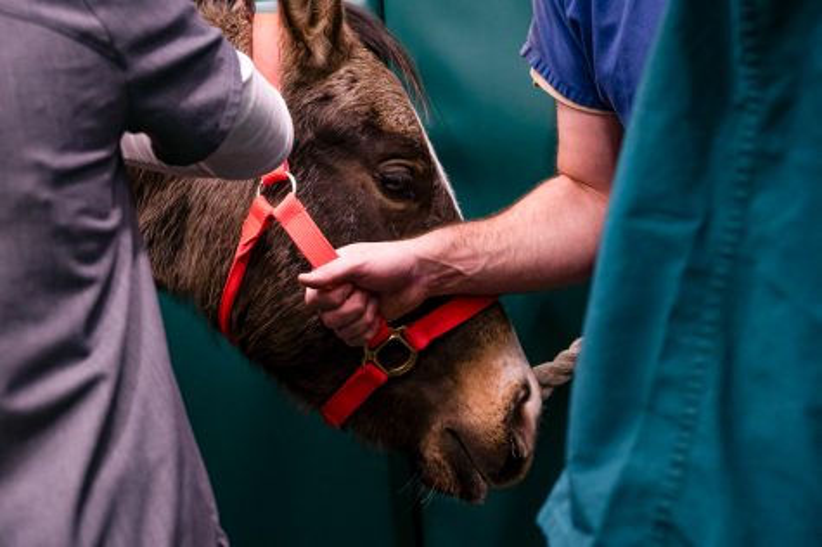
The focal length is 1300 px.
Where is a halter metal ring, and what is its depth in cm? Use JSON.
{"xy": [381, 355], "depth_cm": 117.1}
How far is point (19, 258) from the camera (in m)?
0.81
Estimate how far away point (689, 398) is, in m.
0.71
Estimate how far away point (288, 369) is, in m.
1.21
